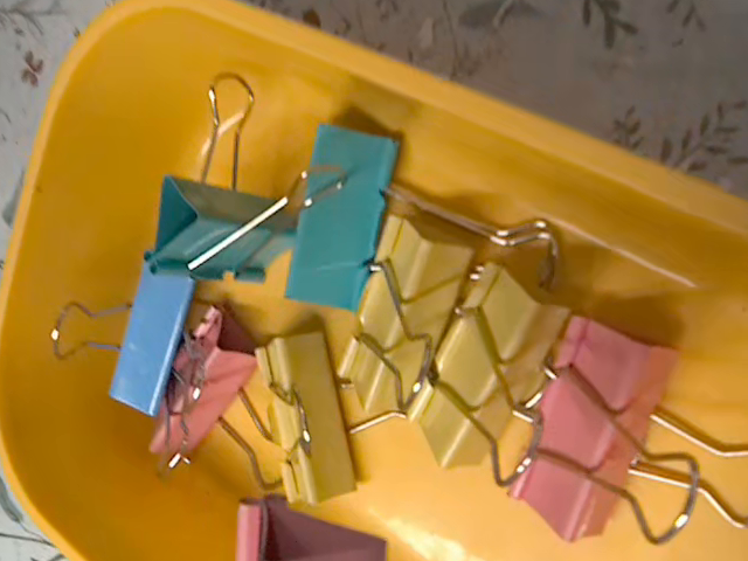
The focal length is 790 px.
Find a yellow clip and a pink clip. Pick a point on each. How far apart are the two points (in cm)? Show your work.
Yellow clip: at (499, 337), depth ≈ 21.2 cm
Pink clip: at (609, 381), depth ≈ 20.0 cm
Offset in the image plane ≈ 2.7 cm
Depth offset = 21.2 - 20.0 = 1.2 cm
Total distance = √(offset in the image plane² + depth offset²) = √(2.7² + 1.2²) = 3.0 cm
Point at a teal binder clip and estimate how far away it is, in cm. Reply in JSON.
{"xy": [344, 210], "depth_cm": 23.9}
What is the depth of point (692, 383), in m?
0.203
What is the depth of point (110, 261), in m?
0.281
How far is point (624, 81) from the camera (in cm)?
20.8
